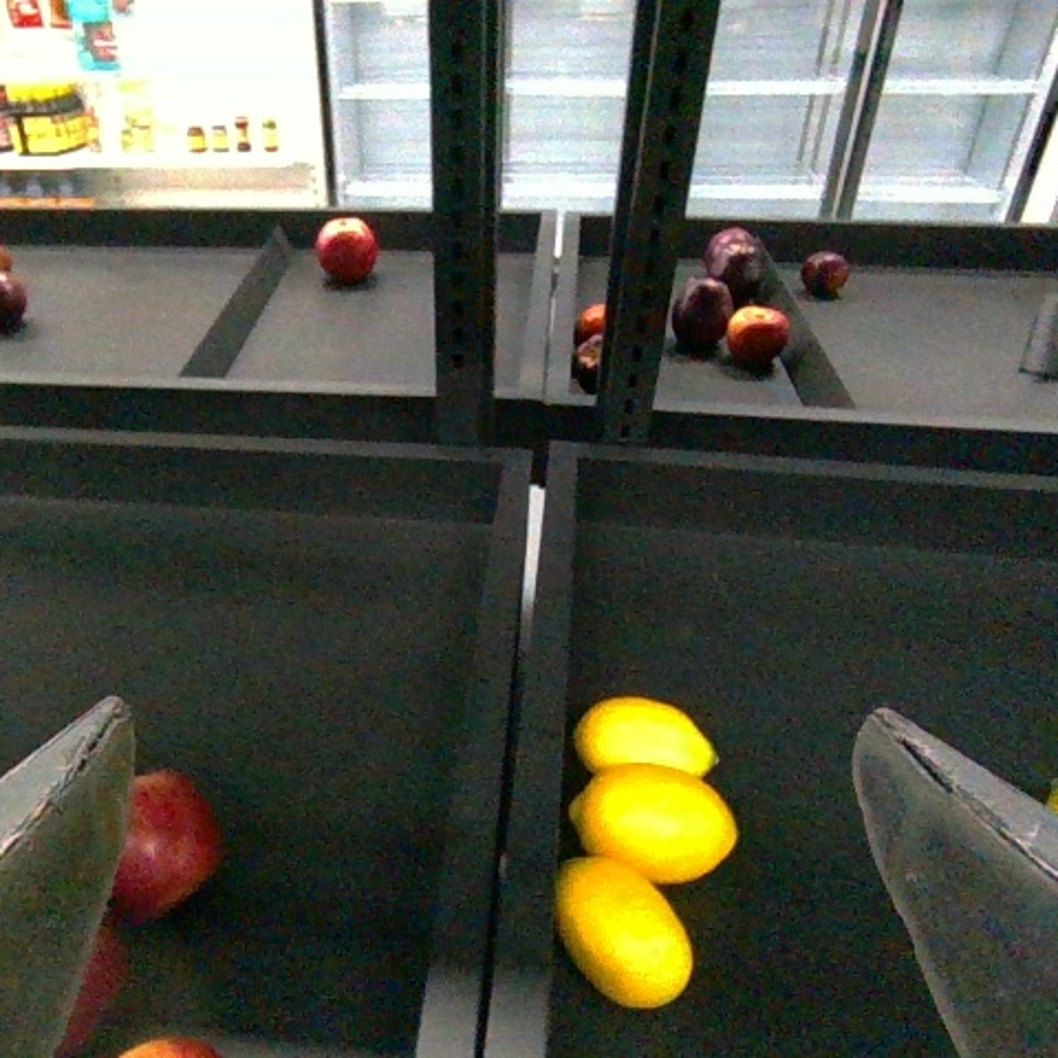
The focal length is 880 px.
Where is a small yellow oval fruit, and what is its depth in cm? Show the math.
Position in the image: (620, 931)
Endpoints: (573, 961), (665, 900)
Apparent size = sqrt((665 - 573)^2 + (961 - 900)^2) = 110 px
Physical size: about 5.8 cm
Depth = focal length * physical size / apparent size = 880 * 5.8 / 110 = 46.4 cm
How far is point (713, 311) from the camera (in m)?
1.151
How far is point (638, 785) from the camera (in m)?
0.516
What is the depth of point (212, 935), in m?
0.497
